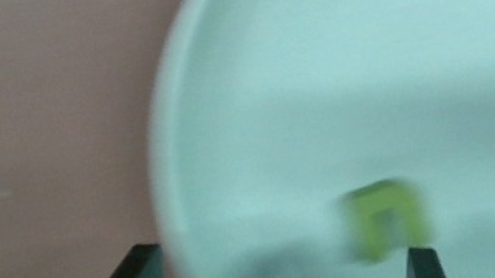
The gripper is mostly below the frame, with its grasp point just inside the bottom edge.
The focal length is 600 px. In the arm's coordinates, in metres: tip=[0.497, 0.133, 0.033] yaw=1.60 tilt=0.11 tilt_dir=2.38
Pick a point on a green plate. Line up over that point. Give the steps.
Green plate: at (401, 17)
Going straight down, the gripper lands at: (285, 240)
Offset right in the picture ~ 0.038 m
Offset up in the picture ~ 0.071 m
Picture right, in the arm's axes = (cos(yaw), sin(yaw)) = (cos(1.60), sin(1.60)) = (-0.029, 1.000)
Picture up, in the arm's axes = (-sin(yaw), cos(yaw)) = (-1.000, -0.029)
Move = offset right * picture right + offset up * picture up = 0.038 * (-0.029, 1.000) + 0.071 * (-1.000, -0.029) = (-0.072, 0.036) m
New position = tip + move = (0.497, 0.133) + (-0.072, 0.036) = (0.425, 0.169) m
Length of the move = sqrt((-0.072)**2 + 0.036**2) = 0.080 m
Lined up already (within 0.02 m)? 0.080 >= 0.02, so no
